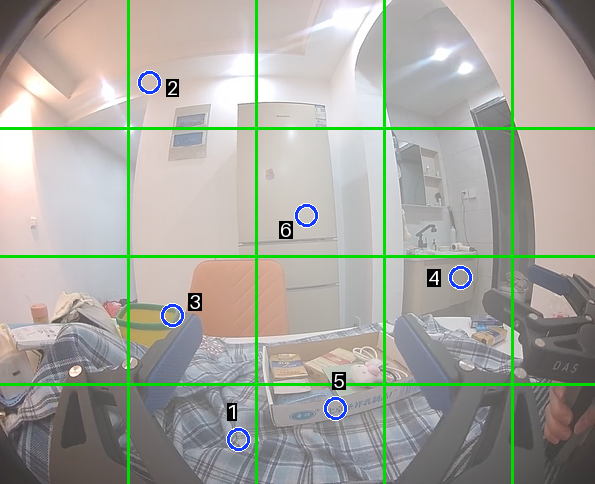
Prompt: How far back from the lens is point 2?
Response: 135.8 centimetres

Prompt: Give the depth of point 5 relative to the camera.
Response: 22.7 centimetres

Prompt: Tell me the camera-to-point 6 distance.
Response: 118.8 centimetres

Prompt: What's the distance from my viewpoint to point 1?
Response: 19.6 centimetres

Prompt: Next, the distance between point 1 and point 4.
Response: 187.5 centimetres

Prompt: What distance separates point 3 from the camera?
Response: 44.2 centimetres

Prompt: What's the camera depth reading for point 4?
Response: 147.2 centimetres

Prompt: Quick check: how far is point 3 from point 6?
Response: 87.8 centimetres

